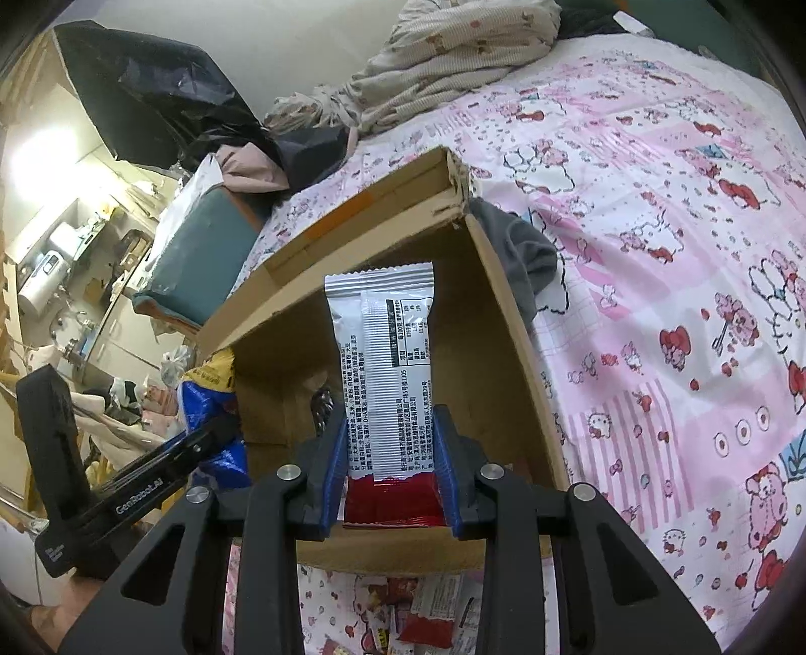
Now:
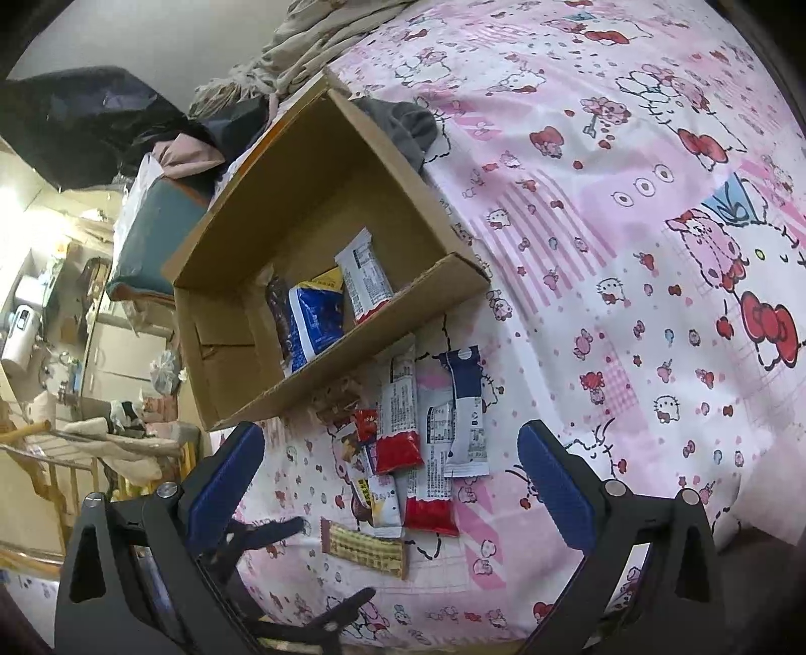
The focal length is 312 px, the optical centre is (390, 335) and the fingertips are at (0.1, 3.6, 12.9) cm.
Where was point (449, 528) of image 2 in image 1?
out of view
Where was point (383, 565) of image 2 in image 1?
out of view
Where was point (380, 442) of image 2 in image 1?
[413, 616]
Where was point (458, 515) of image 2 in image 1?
out of view
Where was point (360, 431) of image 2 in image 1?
[392, 591]
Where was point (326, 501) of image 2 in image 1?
[334, 624]
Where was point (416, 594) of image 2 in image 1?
out of view
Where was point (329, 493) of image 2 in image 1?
[340, 620]
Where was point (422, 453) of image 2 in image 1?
[452, 636]
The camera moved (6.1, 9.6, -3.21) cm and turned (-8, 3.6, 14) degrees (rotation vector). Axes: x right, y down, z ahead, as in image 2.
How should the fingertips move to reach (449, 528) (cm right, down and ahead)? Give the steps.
In image 1: out of view, so can't triangulate
Depth by eye: about 18.1 cm
Right of the camera: about 4.0 cm
Down from the camera: about 13.2 cm
Offset = (right, down, depth) - fingertips = (4.0, 13.2, 18.1) - (0.1, 3.6, 12.9) = (3.9, 9.6, 5.2) cm
Between the fingers? no
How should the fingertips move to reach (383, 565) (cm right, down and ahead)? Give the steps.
In image 1: out of view, so can't triangulate
Depth by eye: about 19.8 cm
Right of the camera: about -0.6 cm
Down from the camera: about 18.3 cm
Offset = (right, down, depth) - fingertips = (-0.6, 18.3, 19.8) - (0.1, 3.6, 12.9) = (-0.7, 14.7, 6.9) cm
Between the fingers? no
